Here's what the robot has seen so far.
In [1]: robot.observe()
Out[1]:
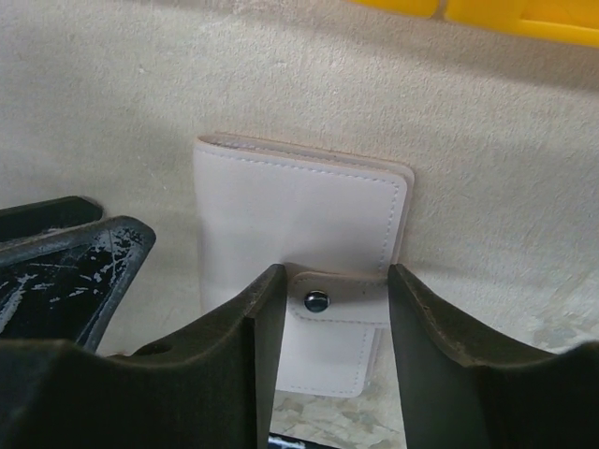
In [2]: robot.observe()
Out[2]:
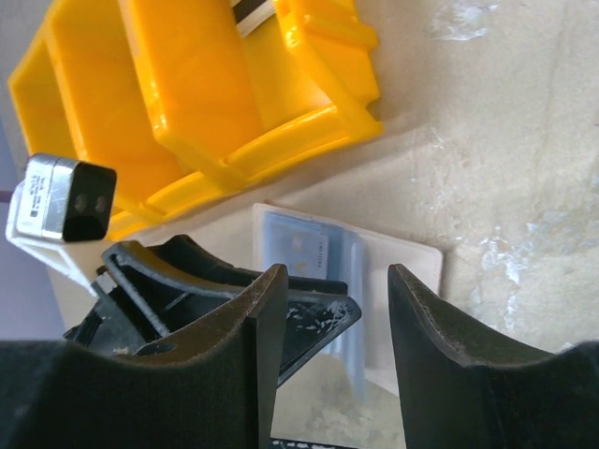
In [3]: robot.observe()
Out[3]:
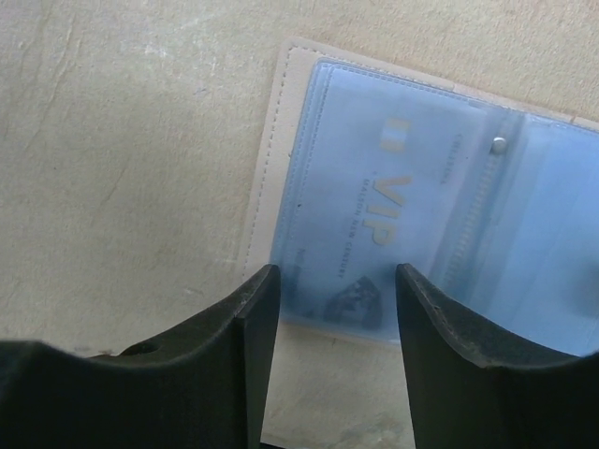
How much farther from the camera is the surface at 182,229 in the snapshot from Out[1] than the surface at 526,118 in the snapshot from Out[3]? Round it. 4 cm
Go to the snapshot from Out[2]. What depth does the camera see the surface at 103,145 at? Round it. 34 cm
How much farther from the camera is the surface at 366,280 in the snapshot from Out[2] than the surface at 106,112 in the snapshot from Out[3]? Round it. 12 cm
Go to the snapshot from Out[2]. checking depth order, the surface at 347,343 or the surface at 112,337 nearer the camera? the surface at 112,337
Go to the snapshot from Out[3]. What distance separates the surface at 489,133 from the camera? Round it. 14 cm
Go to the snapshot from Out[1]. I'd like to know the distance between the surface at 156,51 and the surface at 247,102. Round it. 4 cm
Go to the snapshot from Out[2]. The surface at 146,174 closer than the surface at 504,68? nope
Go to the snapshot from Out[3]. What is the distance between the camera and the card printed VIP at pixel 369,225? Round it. 15 cm
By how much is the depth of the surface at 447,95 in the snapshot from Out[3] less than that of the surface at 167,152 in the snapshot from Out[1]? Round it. 3 cm
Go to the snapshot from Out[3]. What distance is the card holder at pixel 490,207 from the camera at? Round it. 14 cm
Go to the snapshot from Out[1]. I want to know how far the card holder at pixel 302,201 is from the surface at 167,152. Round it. 6 cm
